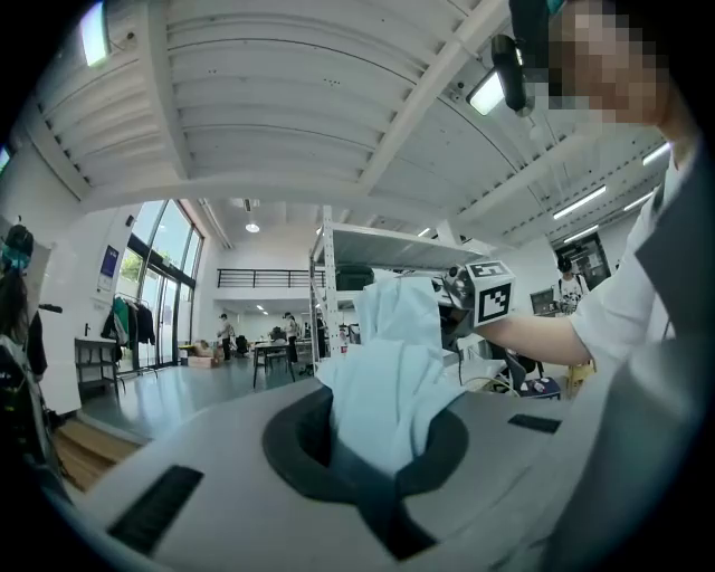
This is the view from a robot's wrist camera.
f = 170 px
Query: Does the point at (348, 142) or the point at (295, 170) sit farther from the camera? Tell me briefly.
Result: Farther: the point at (295, 170)
Query: What distance is the point at (469, 171) from the camera at? No need to be exact. Tell me briefly.
Result: Looks like 6 ft.
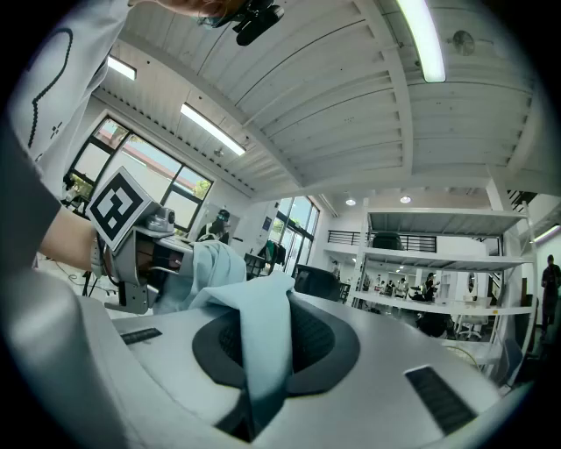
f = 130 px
Query: Does the point at (309, 192) or the point at (246, 210) sit farther from the camera? Tell me briefly.
Result: Farther: the point at (246, 210)
Query: What distance is the point at (368, 264) from the camera at? No need to be exact. Tell me briefly.
Result: Looks like 5 ft.
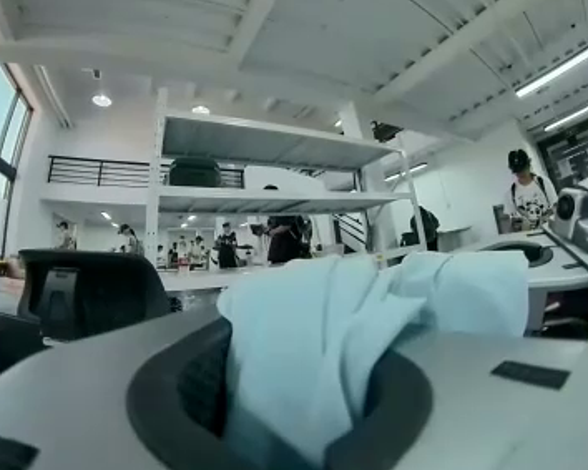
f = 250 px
Query: Does the point at (460, 53) or the point at (83, 0) sit farther from the camera? Tell me briefly.
Result: Farther: the point at (460, 53)
Query: What distance is the point at (319, 34) from the camera at? No need to be exact. Tell me briefly.
Result: Looks like 6 ft.
